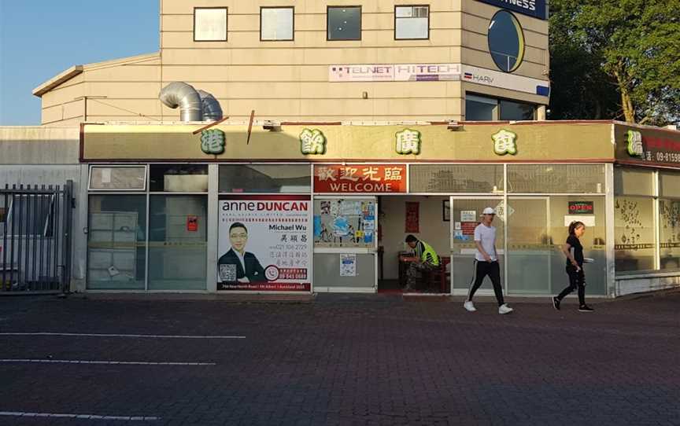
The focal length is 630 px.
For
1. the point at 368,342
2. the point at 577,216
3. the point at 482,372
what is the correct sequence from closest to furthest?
the point at 482,372, the point at 368,342, the point at 577,216

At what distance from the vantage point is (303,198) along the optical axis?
14016 millimetres

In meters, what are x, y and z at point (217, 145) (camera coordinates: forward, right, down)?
(13.95, -2.70, -1.50)

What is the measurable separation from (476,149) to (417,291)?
3461 mm

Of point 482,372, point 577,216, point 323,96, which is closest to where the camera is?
point 482,372

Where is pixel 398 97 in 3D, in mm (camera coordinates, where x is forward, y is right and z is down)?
(19656, 1825, -3613)

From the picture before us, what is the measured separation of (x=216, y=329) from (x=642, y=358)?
6.10 m

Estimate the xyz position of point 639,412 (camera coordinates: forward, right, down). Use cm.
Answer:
(564, 267, 178)

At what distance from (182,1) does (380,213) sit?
9393 millimetres

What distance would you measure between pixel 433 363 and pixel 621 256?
26.9 ft

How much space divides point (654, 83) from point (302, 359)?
2236cm

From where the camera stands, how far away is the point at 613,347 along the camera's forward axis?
8641 millimetres

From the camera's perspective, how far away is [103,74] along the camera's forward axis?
21.2 m

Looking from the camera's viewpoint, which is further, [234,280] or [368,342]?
[234,280]

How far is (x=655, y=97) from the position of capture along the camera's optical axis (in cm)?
2662

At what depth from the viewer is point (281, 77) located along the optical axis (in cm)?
1994

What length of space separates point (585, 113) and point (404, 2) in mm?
13422

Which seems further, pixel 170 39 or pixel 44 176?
pixel 170 39

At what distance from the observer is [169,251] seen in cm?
1412

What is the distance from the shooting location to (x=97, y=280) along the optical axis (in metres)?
14.1

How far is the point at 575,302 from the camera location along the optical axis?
1327 centimetres

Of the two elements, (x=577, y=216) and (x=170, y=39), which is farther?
(x=170, y=39)

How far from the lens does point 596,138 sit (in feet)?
44.7
